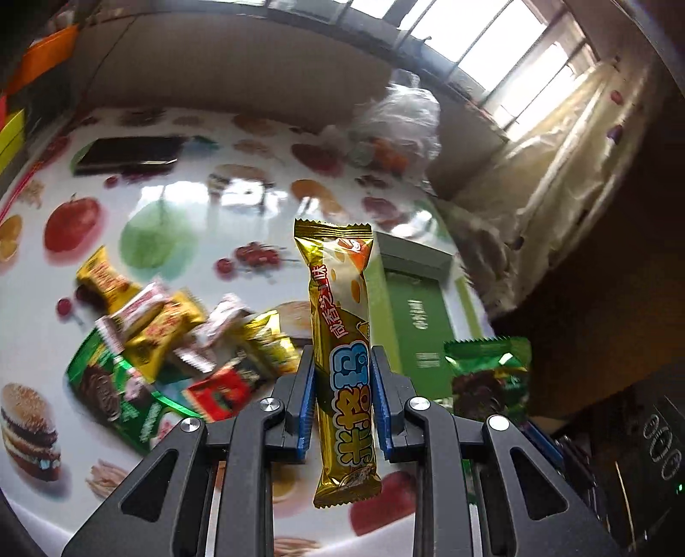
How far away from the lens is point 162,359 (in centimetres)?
16.6

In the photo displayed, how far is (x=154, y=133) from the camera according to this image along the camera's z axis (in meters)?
0.278

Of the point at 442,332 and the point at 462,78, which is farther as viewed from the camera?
the point at 462,78

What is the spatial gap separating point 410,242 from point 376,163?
225 mm

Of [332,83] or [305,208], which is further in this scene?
[332,83]

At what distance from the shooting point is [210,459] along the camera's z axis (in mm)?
62

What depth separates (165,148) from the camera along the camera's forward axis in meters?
0.263

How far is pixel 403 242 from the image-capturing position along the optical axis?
0.328m

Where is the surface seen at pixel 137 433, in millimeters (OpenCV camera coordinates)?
(-144, 103, 123)

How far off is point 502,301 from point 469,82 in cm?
59.9

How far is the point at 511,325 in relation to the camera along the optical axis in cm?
77.4

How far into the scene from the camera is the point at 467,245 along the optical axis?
2.105 ft

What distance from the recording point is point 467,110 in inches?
19.69

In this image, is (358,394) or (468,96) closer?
(358,394)

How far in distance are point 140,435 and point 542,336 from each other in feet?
3.443

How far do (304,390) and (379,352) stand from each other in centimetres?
4.1

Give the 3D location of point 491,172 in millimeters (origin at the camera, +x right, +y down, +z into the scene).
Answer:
(437, -331, 619)
